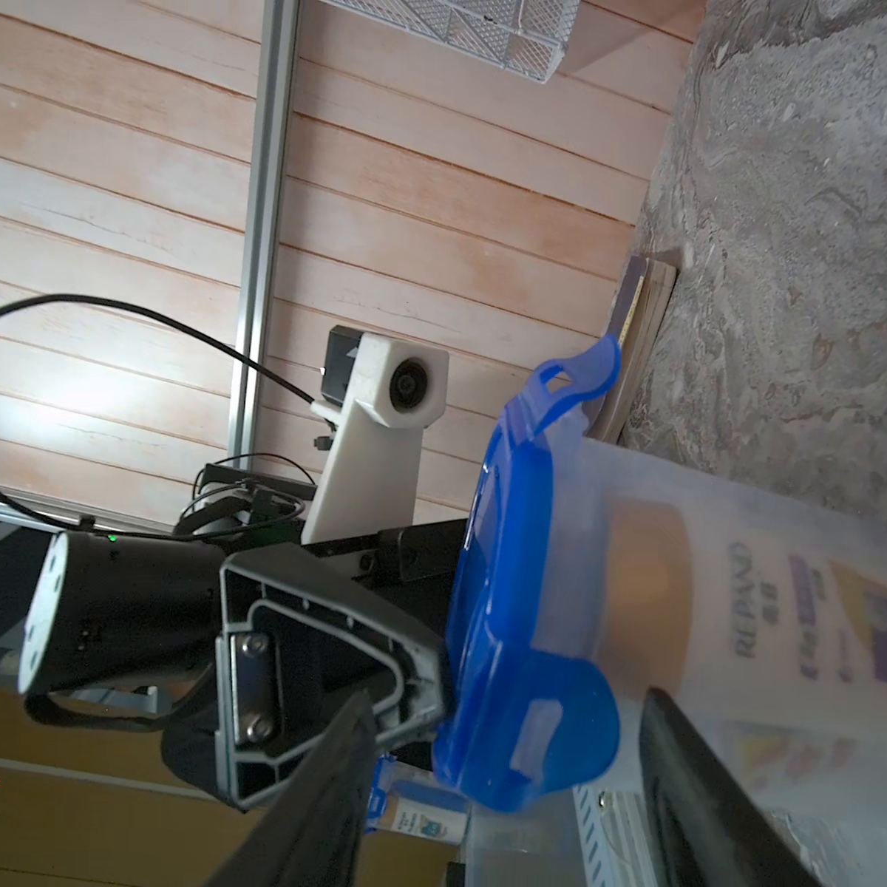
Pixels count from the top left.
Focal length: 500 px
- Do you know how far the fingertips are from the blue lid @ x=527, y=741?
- 0.006 metres
